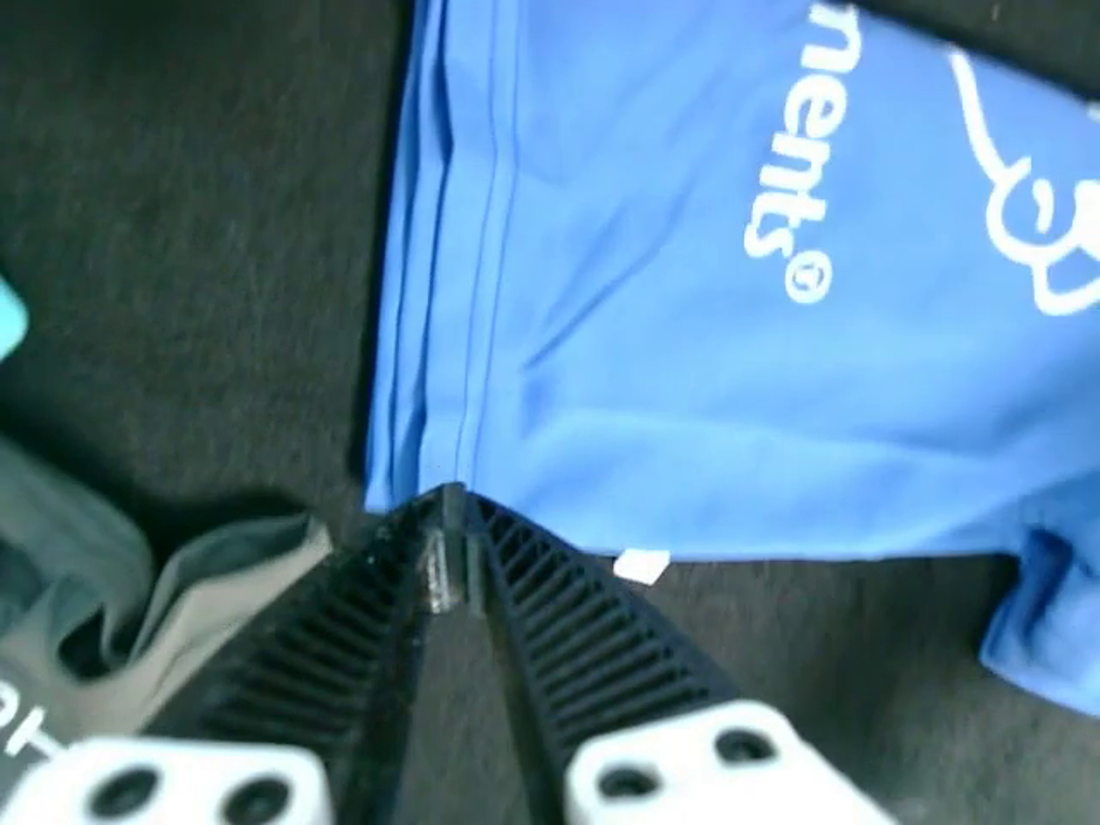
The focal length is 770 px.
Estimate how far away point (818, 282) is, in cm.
22.6
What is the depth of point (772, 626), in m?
0.250
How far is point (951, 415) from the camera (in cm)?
23.6
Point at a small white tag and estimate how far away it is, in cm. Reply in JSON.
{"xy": [640, 566], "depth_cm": 24.1}
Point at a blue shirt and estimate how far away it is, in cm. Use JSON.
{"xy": [743, 284], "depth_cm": 22.4}
